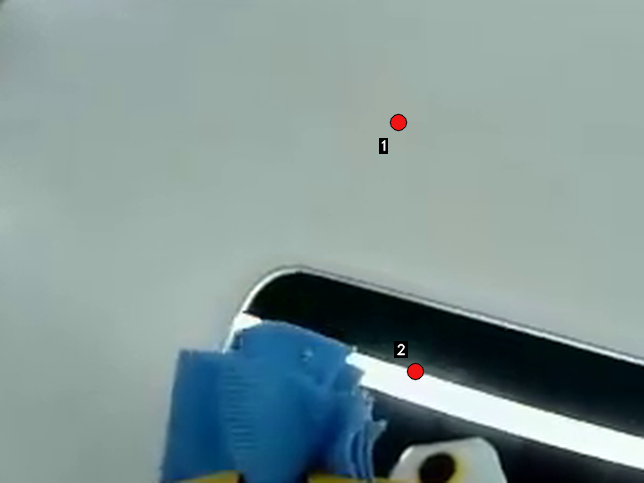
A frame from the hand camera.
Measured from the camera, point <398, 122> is 7.3 inches away.
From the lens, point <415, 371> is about 5.2 inches away.
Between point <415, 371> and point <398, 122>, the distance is 4.0 inches.
